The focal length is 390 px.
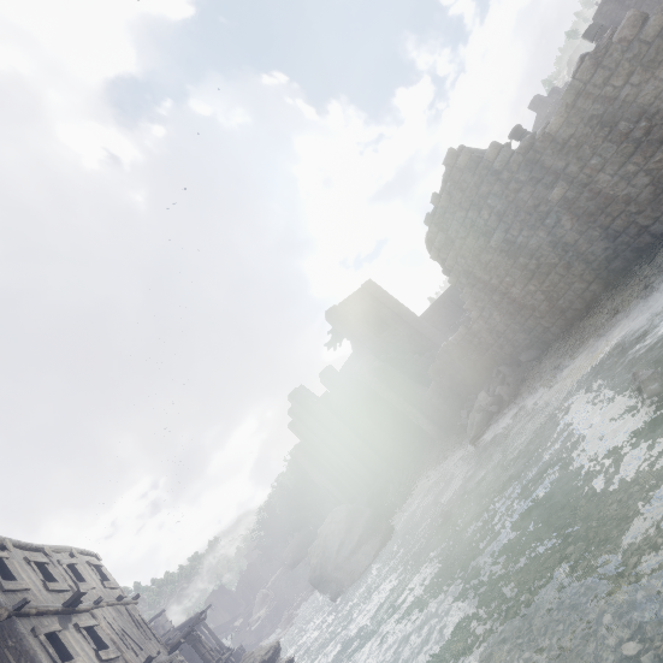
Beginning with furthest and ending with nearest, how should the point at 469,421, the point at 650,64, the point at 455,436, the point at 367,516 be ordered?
the point at 367,516, the point at 455,436, the point at 469,421, the point at 650,64

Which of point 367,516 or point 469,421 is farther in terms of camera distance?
point 367,516

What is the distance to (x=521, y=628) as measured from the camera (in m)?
5.78

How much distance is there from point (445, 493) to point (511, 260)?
10269mm

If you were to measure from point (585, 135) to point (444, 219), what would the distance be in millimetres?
5550

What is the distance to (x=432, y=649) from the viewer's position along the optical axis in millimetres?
7803

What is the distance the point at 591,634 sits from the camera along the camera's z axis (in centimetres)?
450

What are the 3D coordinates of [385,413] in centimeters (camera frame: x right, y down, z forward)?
(422, 627, 2936)

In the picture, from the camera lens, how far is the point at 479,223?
1440 cm

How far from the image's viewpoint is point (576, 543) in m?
6.09

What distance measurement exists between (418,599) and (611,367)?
8271 mm

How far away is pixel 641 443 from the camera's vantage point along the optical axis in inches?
255

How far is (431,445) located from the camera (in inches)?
1033

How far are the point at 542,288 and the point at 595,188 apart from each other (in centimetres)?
394

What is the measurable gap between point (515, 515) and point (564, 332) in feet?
26.0

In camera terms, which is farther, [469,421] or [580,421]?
[469,421]

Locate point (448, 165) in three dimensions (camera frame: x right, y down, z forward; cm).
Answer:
(433, -611, 1397)

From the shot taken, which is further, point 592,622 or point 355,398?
point 355,398

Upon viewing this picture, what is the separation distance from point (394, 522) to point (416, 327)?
53.5ft

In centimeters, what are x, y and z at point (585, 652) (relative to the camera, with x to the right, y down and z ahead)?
(299, 377, 438)

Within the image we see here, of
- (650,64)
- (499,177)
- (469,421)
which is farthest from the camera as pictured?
(469,421)

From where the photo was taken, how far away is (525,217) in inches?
515

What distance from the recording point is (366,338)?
3283 centimetres
